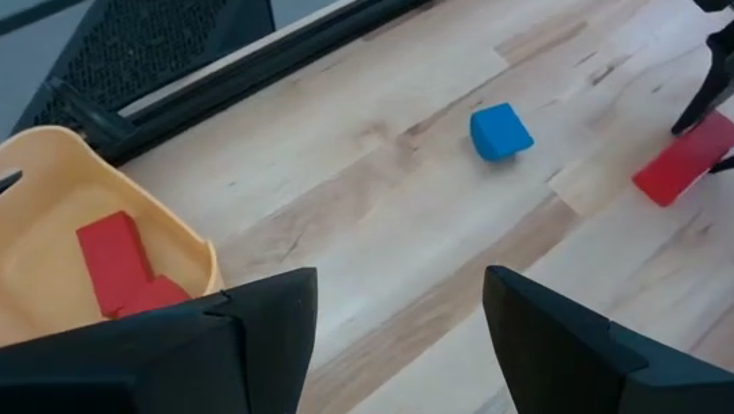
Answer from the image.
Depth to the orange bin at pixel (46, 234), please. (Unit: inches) ~11.1 inches
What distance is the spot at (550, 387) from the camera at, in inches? ~3.0 inches
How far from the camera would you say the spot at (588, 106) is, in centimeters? ~35.1 centimeters
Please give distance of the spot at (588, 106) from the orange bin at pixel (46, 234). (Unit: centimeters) ~40.5 centimeters
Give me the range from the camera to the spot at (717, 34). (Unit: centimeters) ~29.2 centimeters
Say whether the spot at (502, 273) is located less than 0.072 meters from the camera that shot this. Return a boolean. false
